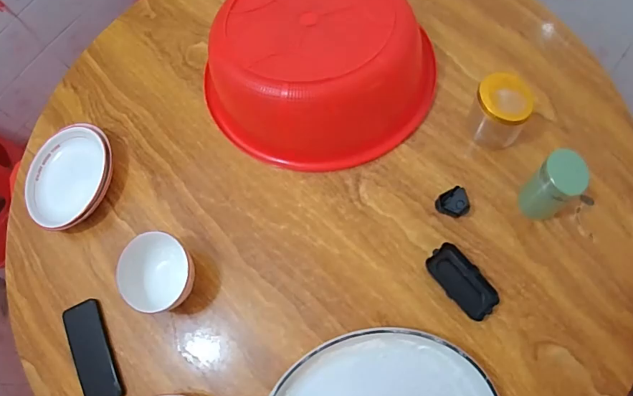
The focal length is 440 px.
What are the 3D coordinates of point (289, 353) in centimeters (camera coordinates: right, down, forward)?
(-3.6, 21.5, 58.6)

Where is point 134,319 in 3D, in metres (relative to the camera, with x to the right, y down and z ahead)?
(-0.282, 0.183, 0.622)

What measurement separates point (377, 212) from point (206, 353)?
12.67 inches

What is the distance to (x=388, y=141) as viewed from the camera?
0.669 m

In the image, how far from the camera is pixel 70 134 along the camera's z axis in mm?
721

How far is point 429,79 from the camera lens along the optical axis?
69.1 cm

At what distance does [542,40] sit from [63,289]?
98.1 centimetres

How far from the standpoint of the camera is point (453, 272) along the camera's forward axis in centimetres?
59.2

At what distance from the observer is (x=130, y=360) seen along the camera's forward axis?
23.87 inches

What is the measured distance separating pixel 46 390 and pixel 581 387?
0.879 m

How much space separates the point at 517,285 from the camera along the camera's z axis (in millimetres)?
591

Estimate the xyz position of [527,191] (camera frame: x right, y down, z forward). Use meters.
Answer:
(0.300, -0.016, 0.579)

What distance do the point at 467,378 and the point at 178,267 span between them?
0.419 meters

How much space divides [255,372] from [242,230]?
20.9 centimetres

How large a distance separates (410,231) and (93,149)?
21.17 inches

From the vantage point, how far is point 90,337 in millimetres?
621

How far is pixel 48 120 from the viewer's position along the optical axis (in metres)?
0.794

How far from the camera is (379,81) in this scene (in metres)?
0.596
